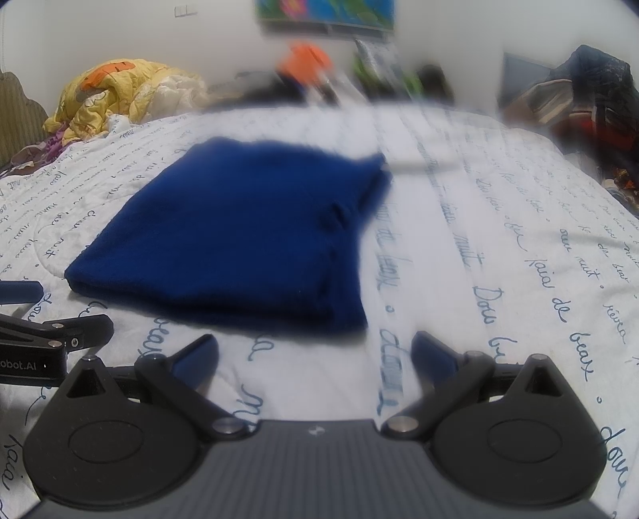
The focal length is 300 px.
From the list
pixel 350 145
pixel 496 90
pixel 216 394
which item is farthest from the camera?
pixel 496 90

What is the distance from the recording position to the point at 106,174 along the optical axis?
0.379m

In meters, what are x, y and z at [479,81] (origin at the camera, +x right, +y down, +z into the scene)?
(1.359, -1.582, 1.888)

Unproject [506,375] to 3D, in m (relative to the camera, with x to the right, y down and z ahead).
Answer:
(0.057, 0.033, 0.074)

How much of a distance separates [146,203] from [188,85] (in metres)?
0.810

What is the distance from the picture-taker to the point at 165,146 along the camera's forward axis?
0.466 metres

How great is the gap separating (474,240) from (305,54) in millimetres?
1628

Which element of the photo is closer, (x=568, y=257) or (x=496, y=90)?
(x=568, y=257)

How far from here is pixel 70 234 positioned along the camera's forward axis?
24.1cm

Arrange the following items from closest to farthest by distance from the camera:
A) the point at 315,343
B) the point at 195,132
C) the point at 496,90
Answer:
the point at 315,343, the point at 195,132, the point at 496,90

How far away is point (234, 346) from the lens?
0.488ft

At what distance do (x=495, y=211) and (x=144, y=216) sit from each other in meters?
0.335

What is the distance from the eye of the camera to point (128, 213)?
216 millimetres

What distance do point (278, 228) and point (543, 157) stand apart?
0.656 meters

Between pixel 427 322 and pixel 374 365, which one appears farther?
pixel 427 322

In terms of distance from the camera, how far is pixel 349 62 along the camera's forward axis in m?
2.062

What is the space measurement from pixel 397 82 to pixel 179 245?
8.467 ft

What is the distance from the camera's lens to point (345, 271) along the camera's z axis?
161 millimetres

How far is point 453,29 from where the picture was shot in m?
1.840

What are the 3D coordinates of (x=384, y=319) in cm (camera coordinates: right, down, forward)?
(3.7, 2.8, 16.4)

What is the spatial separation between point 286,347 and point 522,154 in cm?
61.9

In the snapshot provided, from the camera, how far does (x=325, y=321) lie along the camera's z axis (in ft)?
0.493

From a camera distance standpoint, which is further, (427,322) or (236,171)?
(236,171)
